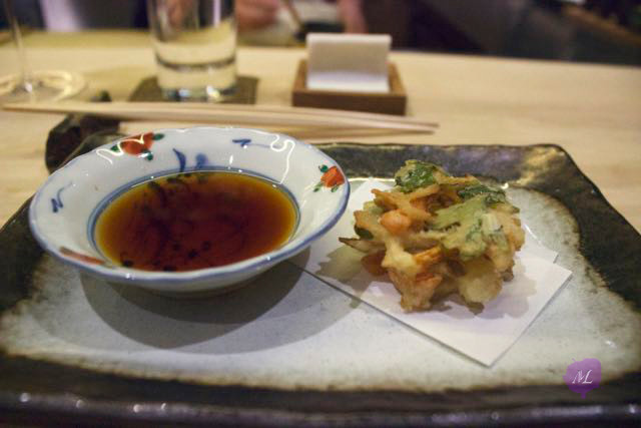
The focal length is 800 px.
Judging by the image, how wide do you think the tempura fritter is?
2.4 inches

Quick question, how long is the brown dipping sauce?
3.3 inches

